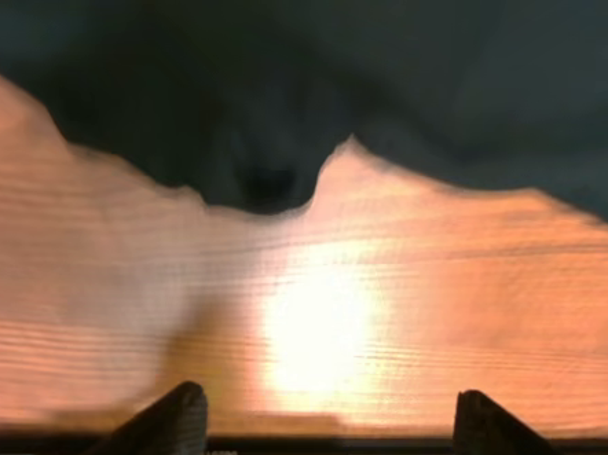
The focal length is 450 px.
- Robot, is the garment at (589, 101) under 0.1 metres from your finger tips?
- Nope
